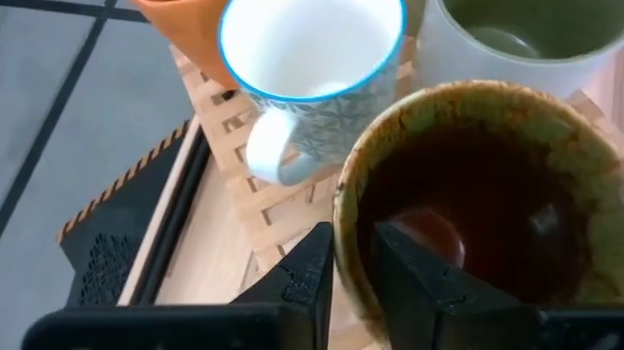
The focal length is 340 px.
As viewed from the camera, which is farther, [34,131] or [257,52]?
[34,131]

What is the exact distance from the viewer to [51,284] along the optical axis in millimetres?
1376

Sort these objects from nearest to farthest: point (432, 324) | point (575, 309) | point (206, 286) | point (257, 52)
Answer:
point (575, 309)
point (432, 324)
point (257, 52)
point (206, 286)

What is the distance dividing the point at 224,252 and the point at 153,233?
99 mm

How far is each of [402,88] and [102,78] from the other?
188.6 cm

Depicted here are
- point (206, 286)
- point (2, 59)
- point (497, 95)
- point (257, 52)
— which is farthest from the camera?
point (2, 59)

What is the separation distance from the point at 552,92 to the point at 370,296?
133 millimetres

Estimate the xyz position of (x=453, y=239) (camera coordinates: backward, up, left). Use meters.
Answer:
(-0.167, -0.033, -0.071)

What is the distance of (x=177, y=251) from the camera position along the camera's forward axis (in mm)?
409

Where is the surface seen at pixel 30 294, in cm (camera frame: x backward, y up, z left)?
(-137.8, -48.0, 113.0)

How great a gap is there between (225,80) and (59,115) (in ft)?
6.121

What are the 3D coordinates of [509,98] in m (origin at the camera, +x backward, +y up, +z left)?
(-0.107, 0.025, -0.064)

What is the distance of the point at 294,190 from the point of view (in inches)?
8.79

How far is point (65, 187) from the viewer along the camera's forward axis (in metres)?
1.525

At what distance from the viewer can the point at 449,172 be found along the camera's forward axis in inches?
5.90

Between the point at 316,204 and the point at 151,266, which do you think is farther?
the point at 151,266

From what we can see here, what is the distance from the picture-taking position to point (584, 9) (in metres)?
0.179

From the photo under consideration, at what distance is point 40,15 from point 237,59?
2.501m

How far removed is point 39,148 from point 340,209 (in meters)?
2.008

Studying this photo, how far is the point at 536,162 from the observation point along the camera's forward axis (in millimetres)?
120

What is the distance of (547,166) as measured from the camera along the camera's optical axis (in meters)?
0.117

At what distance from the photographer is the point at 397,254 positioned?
0.079 m

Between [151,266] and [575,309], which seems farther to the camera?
[151,266]
